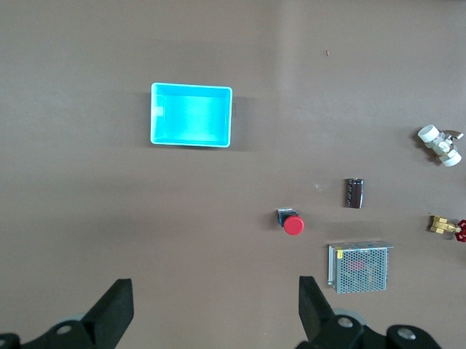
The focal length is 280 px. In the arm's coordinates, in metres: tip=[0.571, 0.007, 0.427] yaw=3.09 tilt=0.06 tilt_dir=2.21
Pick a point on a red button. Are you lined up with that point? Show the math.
Red button: pixel (293, 225)
Going straight down, the gripper lands at: (222, 179)
Gap right in the image ≈ 0.133 m
Gap up in the image ≈ -0.078 m
Image right, in the arm's axes = (cos(yaw), sin(yaw)) = (cos(3.09), sin(3.09)) = (-0.999, 0.052)
Image up, in the arm's axes = (-sin(yaw), cos(yaw)) = (-0.052, -0.999)
Move = gap right × image right + gap up × image up = 0.133 × (-0.999, 0.052) + (-0.078) × (-0.052, -0.999) = (-0.129, 0.085) m
New position = tip + move = (0.571, 0.007) + (-0.129, 0.085) = (0.442, 0.092) m
Distance to move = √((-0.129)² + 0.085²) = 0.154 m
Lined up (within 0.02 m)? 0.154 ≥ 0.02, so no
